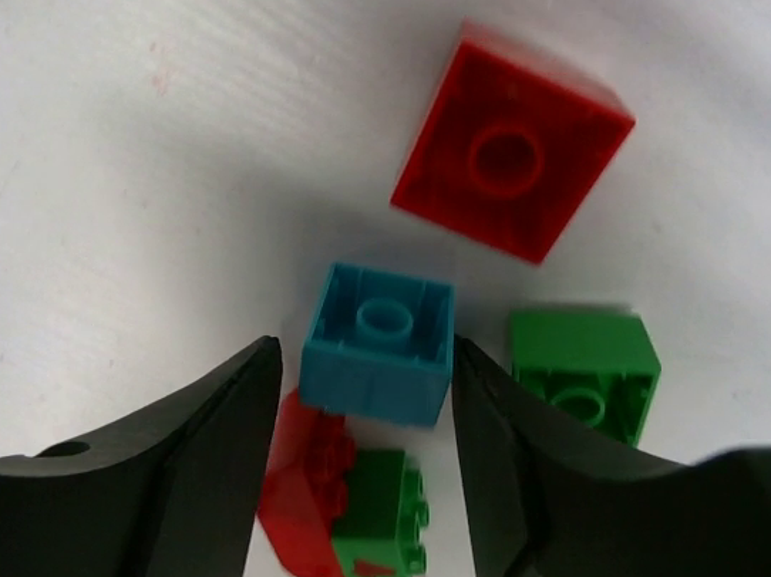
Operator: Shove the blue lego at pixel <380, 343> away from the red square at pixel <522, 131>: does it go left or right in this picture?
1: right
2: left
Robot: 2
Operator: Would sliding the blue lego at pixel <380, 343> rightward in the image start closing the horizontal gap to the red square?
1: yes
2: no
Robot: 1
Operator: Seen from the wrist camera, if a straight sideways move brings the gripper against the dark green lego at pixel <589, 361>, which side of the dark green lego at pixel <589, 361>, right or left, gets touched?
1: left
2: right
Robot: 1
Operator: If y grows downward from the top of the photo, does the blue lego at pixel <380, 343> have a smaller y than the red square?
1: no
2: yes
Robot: 1
